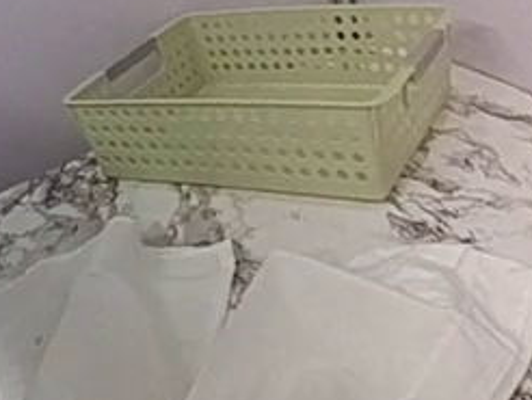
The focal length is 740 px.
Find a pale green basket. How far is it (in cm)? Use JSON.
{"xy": [314, 120], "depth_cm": 49.0}
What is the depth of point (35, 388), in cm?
42.4
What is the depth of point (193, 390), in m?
0.41
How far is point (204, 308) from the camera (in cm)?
46.7
